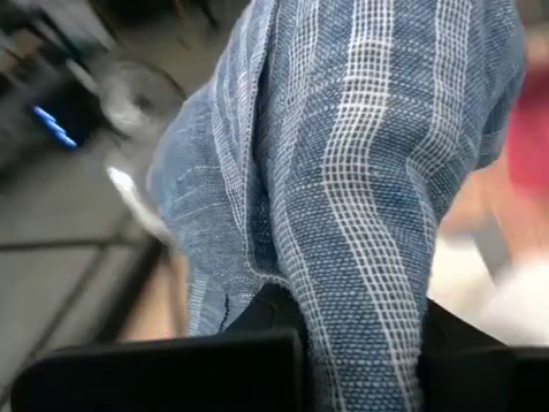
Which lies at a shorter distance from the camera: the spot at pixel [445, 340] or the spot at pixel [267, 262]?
The spot at pixel [445, 340].
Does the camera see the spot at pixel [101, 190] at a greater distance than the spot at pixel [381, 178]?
Yes.
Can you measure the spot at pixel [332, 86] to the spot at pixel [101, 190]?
2844 millimetres.
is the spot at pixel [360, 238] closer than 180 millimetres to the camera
Yes.
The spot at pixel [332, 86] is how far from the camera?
86 millimetres.
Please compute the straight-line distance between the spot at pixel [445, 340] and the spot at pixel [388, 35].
67 millimetres.
